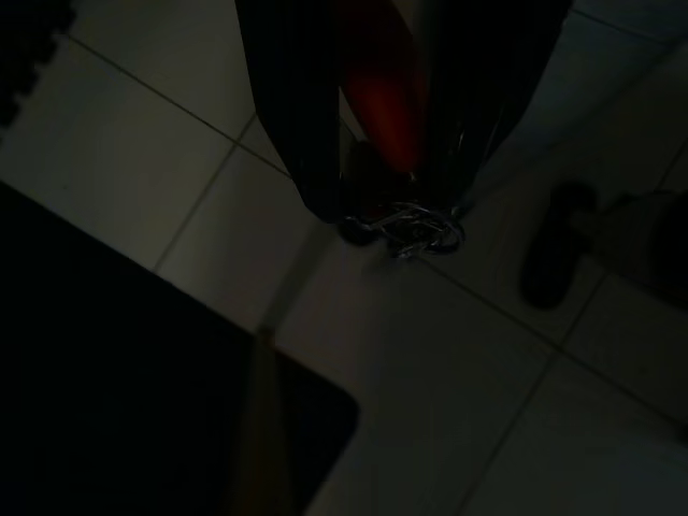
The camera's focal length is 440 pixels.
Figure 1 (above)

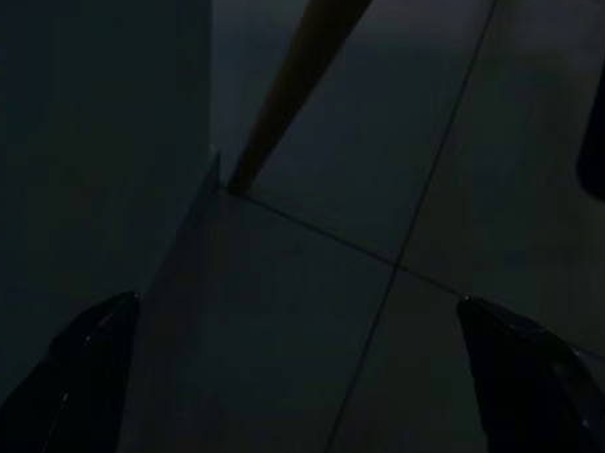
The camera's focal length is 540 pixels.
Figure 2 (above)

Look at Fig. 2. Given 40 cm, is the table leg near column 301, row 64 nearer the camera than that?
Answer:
No.
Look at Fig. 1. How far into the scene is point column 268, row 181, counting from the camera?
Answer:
65.9 cm.
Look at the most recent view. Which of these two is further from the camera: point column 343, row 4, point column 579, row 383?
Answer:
Point column 343, row 4.
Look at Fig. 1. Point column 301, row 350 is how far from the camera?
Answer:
64.7 cm.
